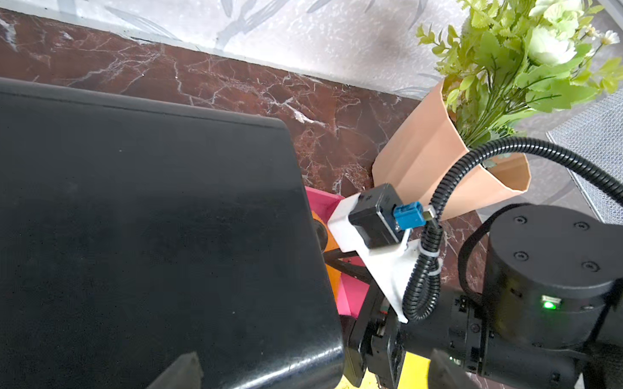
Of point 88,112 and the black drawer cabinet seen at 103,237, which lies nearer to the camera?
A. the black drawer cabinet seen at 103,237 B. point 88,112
A. the black drawer cabinet seen at 103,237

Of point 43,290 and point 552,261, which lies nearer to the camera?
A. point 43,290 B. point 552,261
A. point 43,290

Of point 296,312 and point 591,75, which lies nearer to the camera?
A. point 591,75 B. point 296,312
B. point 296,312

